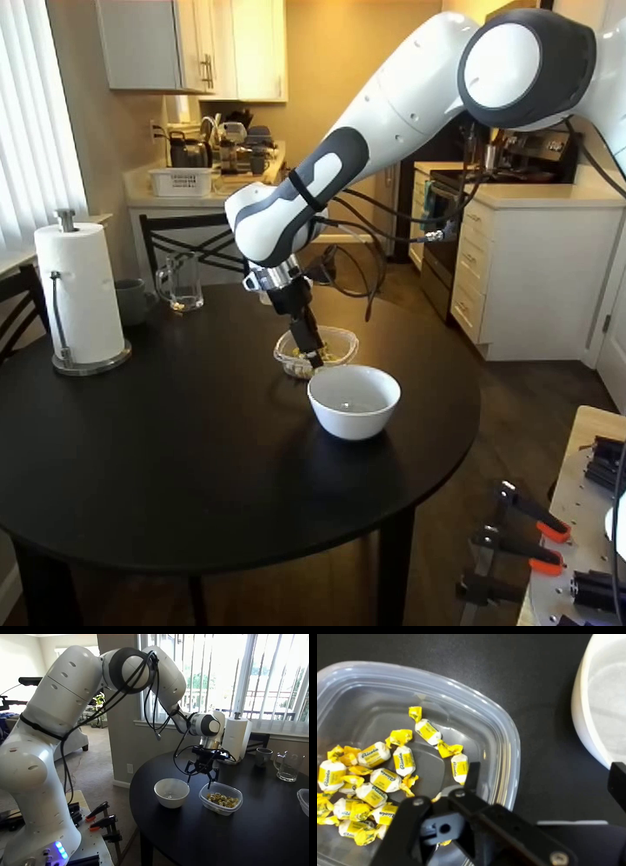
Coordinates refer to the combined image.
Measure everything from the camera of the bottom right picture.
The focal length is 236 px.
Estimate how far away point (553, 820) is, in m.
0.24
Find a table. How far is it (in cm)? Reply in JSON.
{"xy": [545, 698], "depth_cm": 24.7}
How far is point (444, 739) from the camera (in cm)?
23.1
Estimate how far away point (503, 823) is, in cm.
8.8
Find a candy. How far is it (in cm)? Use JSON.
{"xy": [374, 794], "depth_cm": 20.9}
